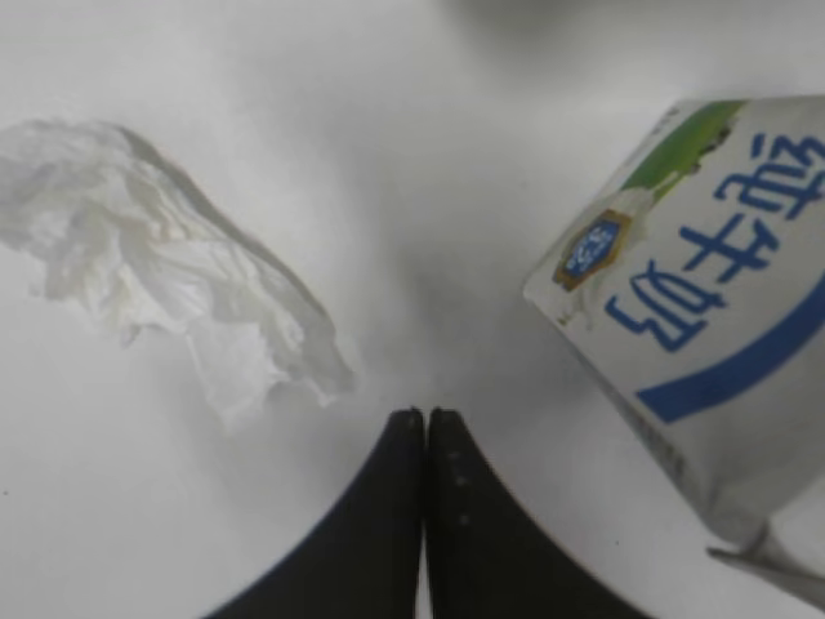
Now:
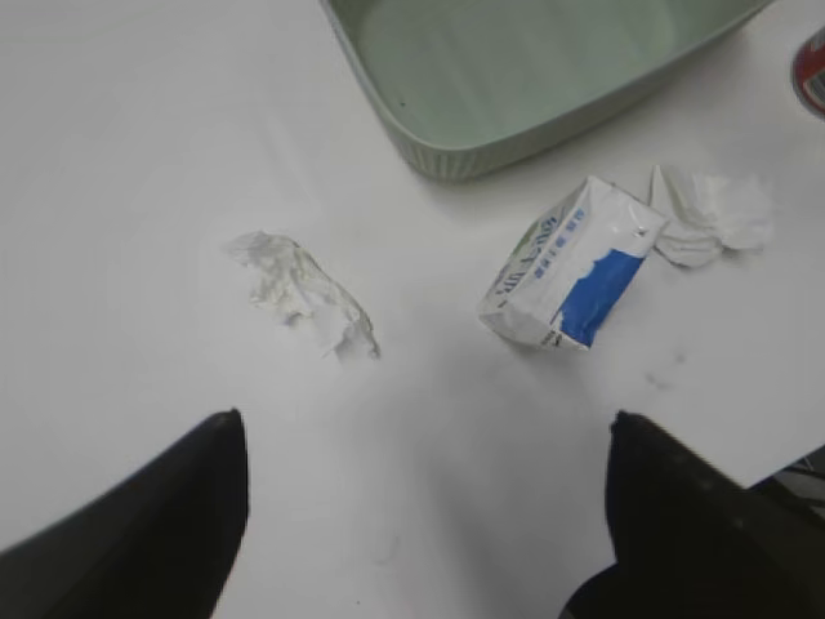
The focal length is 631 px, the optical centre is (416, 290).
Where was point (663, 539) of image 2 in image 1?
on the gripper
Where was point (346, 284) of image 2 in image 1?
[271, 236]
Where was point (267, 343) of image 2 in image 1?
[106, 364]
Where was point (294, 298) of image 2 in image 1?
[141, 302]
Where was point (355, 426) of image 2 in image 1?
[304, 514]
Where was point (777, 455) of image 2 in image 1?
out of view
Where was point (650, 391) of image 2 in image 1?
out of view
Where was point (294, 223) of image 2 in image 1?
[136, 89]
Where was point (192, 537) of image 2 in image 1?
on the gripper
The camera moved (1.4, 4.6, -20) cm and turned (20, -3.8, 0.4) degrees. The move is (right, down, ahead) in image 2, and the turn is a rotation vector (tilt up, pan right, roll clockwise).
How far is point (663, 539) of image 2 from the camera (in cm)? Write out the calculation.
In image 1: it moves with the camera, so can't triangulate
Depth: about 9.6 cm
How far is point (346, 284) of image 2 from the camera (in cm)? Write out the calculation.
In image 1: (271, 236)
Lens distortion: small
With the camera's turn undone = (271, 236) rotated by (-20, 3.8, -0.4) degrees = (311, 461)
Shift in y = 461 - 284 = 177 px
Pixels from centre = 461 - 290 = 171 px
Depth = (focal length * move down - pixels from centre * move ahead) / shift = (631 * 4.6 - 171 * (-20)) / 177 = (2902.6 - (-3420)) / 177 = 6322.6 / 177 = 35.7 cm
